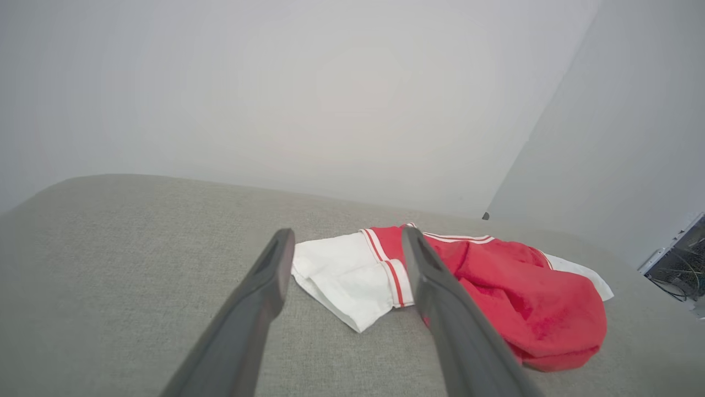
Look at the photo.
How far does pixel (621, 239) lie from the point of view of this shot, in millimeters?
976 mm.
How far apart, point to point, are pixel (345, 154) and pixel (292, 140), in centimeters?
13.3 cm.
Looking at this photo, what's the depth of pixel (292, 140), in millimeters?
638 mm.
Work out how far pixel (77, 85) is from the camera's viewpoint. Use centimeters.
52.7 cm.
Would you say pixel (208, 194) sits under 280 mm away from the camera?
No.
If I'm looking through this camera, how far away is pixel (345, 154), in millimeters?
673 mm.
